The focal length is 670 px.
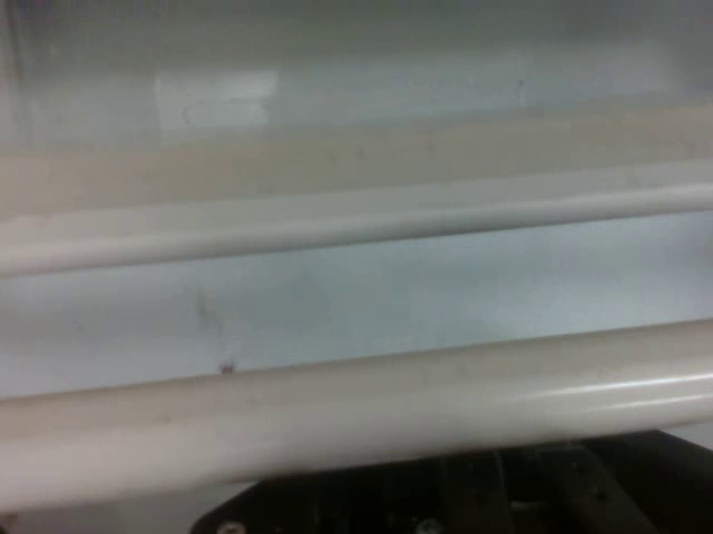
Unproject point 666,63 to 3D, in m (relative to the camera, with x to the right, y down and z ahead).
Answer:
(0.124, -0.082, 0.273)

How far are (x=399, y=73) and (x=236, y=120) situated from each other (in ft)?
0.21

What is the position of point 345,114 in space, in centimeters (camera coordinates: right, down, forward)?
(-0.4, -6.0, 26.4)

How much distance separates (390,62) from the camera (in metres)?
0.26

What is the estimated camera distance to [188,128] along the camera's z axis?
259 mm

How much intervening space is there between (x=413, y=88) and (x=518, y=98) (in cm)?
4.2

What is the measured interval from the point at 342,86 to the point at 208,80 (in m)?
0.05

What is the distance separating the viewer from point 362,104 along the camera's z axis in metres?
0.26

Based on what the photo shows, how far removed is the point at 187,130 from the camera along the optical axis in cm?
25.9

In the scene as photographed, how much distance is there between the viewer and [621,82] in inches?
10.73

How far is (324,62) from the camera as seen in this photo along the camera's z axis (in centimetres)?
26.1

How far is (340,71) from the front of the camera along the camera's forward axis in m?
0.26

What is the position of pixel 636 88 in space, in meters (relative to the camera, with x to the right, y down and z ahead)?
(0.112, -0.072, 0.273)

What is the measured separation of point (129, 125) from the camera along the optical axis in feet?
0.84

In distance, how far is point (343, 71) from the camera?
0.26 meters
